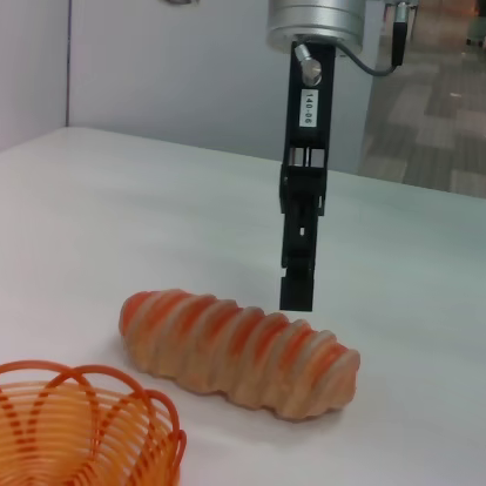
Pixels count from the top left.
Measured end to end, the bread seen at (211, 344) is approximately 14 cm.
Of the two, the basket seen at (60, 430) and the bread seen at (211, 344), the one nearest the camera is the basket.
The bread seen at (211, 344) is roughly 5 cm across.
